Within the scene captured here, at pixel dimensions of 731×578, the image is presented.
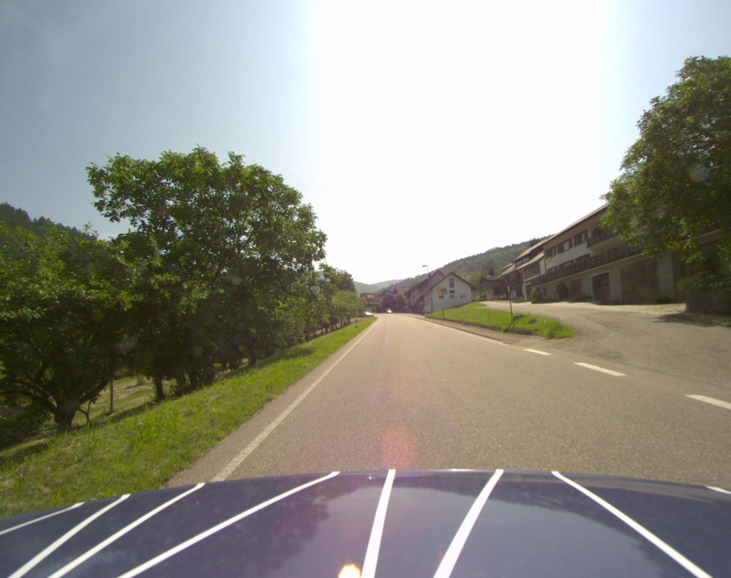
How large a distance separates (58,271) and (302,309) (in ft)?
26.8

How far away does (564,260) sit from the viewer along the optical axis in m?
38.2

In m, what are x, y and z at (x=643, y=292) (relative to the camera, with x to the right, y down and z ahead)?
(23.14, 0.23, 24.44)

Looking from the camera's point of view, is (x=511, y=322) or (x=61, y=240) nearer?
(x=61, y=240)

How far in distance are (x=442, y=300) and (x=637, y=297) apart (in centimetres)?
4476

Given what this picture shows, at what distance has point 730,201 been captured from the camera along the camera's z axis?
482 inches

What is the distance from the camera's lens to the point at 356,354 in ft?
39.8

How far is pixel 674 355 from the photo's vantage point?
24.3 feet

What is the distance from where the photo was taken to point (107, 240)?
10.5 m

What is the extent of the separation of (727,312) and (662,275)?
14421mm

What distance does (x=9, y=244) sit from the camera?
6.74 m

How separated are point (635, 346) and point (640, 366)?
248 cm

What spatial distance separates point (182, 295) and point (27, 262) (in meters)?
2.68

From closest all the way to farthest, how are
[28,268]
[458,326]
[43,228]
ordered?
[28,268] → [43,228] → [458,326]

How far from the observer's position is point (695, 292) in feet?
41.4

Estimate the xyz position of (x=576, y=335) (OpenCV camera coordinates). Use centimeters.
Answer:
(841, 184, 1181)

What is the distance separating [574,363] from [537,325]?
6554mm

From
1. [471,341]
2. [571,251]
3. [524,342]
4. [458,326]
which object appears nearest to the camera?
[524,342]

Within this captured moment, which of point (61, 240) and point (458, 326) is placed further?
point (458, 326)

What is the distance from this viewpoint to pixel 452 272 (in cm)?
6938

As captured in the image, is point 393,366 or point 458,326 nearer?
point 393,366

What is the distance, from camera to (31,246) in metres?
6.86

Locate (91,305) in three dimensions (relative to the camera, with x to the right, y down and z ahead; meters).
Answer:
(-5.71, 0.37, 7.25)
